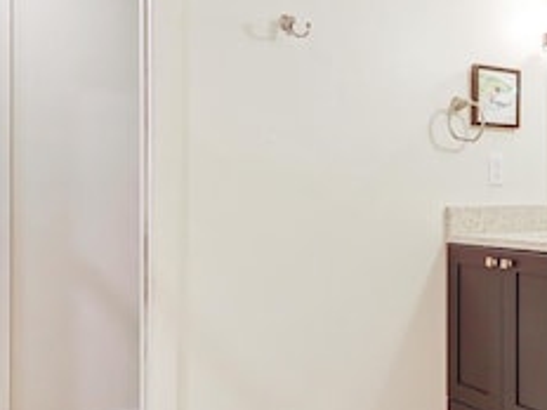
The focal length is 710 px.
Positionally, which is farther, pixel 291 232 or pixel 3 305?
pixel 3 305

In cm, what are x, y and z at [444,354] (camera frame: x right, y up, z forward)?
(62, -54, 247)

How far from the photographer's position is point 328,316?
2.26 metres

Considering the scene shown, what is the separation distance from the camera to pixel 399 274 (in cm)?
238

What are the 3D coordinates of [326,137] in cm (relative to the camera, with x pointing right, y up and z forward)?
(18, 21, 225)

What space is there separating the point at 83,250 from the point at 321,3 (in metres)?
1.48

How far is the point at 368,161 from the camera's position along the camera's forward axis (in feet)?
7.61

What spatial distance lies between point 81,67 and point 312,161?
128 cm

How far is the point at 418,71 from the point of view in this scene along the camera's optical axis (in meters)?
2.40

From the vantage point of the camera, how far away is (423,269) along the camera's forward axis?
2.43 metres

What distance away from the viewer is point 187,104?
205 centimetres

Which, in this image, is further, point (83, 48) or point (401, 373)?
point (83, 48)

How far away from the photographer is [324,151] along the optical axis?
7.37 ft

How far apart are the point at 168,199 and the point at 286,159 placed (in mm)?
380

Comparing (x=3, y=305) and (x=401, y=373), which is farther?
(x=3, y=305)

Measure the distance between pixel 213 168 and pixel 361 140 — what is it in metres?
0.51

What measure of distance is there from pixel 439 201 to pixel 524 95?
0.58 m

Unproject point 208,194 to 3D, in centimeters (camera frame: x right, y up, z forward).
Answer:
(-16, 3, 208)

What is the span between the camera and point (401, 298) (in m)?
2.39

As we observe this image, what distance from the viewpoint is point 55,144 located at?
120 inches

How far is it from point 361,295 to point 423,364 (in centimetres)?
37
